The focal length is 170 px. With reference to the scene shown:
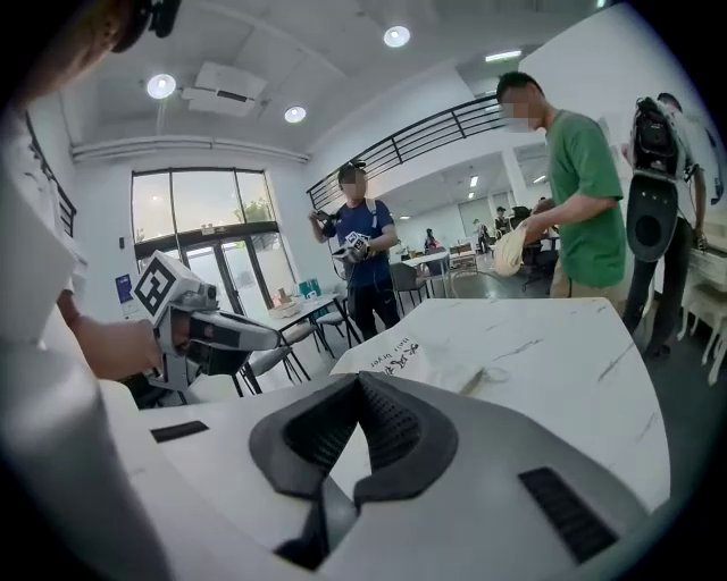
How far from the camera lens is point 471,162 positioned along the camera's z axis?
117.12 inches

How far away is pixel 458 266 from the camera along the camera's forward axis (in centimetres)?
432.7

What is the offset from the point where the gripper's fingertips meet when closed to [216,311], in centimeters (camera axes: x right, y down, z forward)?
(-20.2, -1.7, 9.7)

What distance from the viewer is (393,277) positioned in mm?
2336

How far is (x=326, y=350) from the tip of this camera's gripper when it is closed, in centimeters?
227.1

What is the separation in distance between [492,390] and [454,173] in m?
4.86

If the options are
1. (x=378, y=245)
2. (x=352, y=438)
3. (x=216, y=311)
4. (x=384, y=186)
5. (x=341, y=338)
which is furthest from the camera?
(x=384, y=186)

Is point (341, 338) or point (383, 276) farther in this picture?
point (341, 338)

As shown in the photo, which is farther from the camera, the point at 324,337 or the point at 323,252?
the point at 323,252

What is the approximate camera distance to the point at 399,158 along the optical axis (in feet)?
11.58

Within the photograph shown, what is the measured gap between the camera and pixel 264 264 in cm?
415.2

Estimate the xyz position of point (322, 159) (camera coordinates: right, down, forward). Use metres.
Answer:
(-1.242, -4.029, 4.648)

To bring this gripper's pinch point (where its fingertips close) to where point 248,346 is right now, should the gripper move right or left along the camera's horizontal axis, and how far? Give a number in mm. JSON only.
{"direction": "left", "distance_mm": 123}

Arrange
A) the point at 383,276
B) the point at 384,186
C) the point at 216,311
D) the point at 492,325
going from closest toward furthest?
the point at 216,311, the point at 492,325, the point at 383,276, the point at 384,186

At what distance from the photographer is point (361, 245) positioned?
954 mm

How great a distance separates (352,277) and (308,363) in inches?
52.71

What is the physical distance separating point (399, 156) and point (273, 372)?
16.326ft

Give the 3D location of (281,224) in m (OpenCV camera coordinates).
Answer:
(-2.259, -1.761, 4.439)

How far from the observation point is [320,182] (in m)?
4.85

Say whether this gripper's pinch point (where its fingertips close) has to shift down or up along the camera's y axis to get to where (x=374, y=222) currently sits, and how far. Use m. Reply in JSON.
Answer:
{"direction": "up", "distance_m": 0.488}

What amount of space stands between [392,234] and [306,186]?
220.14 inches

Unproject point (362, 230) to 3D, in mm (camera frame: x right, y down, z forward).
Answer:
(11, -387, 1162)

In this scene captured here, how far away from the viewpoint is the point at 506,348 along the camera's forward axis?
322mm

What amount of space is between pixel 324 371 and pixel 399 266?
1573mm

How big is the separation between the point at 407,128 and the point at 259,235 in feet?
15.04

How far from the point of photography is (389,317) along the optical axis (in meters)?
1.31

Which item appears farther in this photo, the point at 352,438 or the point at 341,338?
the point at 341,338
